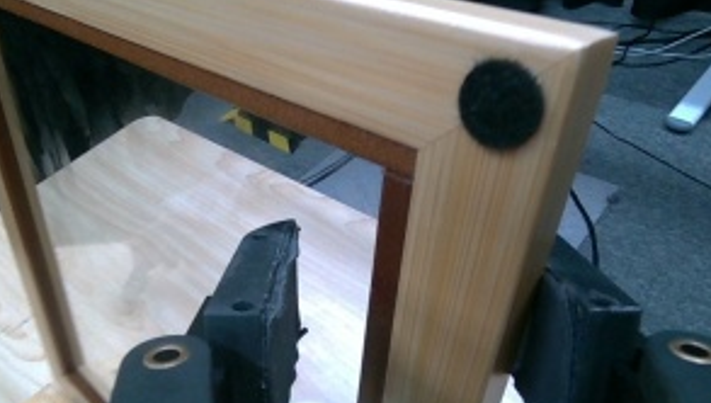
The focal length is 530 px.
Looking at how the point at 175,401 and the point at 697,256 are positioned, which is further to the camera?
the point at 697,256

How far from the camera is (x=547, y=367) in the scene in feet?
0.25

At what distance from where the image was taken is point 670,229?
117.3 centimetres

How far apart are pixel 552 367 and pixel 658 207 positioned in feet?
4.37

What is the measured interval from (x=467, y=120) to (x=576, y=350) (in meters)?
0.03

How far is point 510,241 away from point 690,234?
1.31 meters

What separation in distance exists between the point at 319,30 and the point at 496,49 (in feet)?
0.08

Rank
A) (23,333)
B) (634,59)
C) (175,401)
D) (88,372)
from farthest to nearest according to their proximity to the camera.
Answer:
(634,59) → (23,333) → (88,372) → (175,401)

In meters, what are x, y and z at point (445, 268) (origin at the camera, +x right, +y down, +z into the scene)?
(0.012, 0.009, 0.073)

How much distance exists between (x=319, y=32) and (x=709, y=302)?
1.22 meters

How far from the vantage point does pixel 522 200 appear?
2.47 inches

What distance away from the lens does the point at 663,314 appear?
40.57 inches

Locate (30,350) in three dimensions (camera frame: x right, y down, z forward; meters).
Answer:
(-0.247, 0.114, 0.390)

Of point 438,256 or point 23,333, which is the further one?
point 23,333

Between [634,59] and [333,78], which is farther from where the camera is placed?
[634,59]

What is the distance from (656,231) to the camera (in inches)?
46.27

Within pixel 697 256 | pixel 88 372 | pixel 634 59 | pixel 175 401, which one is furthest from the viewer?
pixel 634 59

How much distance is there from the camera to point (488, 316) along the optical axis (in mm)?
71

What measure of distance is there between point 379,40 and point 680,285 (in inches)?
48.01

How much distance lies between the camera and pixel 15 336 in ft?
1.32

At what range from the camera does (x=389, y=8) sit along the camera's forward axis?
0.07 m

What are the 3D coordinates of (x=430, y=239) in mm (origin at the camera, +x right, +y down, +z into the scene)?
(10, 5, 72)

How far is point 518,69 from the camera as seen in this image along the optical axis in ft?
0.19
